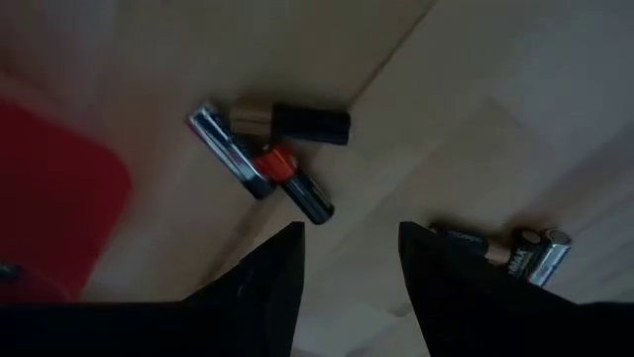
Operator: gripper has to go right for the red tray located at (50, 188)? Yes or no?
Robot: No
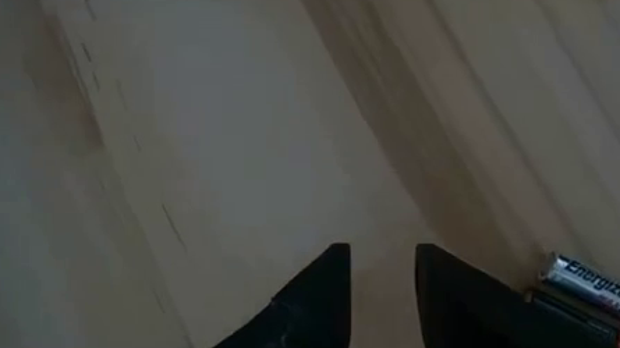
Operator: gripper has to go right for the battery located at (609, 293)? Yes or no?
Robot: Yes
